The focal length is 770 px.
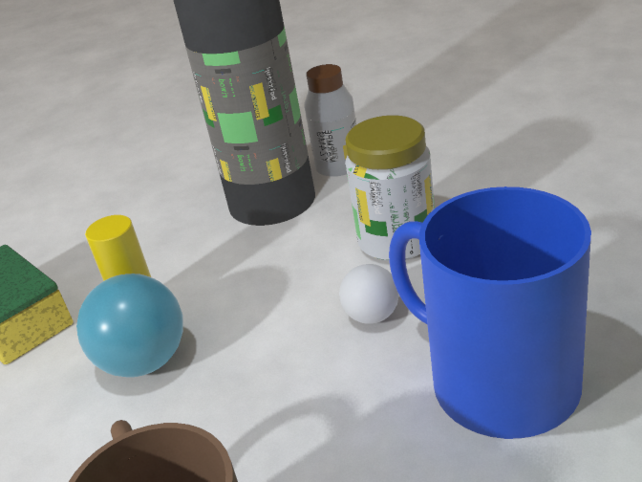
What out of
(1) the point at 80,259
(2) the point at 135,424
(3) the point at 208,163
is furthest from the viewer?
(3) the point at 208,163

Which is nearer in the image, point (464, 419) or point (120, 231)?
point (464, 419)

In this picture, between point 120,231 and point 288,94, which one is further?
point 288,94

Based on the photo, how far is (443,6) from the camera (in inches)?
39.36

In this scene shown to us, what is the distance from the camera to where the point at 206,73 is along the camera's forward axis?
568 millimetres

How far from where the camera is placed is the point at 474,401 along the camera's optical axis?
416 mm

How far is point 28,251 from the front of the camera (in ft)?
2.17

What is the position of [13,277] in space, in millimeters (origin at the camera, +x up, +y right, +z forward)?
(-26, -221, 561)

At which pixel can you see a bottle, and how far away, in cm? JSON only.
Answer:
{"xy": [329, 119], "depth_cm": 65.3}

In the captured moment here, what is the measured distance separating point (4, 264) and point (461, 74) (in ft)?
1.63

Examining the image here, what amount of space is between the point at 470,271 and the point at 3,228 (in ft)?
1.47

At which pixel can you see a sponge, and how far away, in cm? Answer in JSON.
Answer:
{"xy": [6, 302], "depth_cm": 53.7}

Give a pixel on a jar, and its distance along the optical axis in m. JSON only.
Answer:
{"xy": [388, 181], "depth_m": 0.524}

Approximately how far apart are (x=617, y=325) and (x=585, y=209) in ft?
0.43

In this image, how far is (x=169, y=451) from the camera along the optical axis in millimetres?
362

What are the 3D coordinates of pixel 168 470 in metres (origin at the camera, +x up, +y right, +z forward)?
(-0.109, -0.073, 0.370)

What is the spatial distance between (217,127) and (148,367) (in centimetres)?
20.1

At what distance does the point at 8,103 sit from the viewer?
947mm

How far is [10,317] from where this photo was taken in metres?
0.53

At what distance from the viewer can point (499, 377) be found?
398 millimetres

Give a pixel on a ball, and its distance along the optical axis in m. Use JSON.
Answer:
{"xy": [130, 325], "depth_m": 0.472}
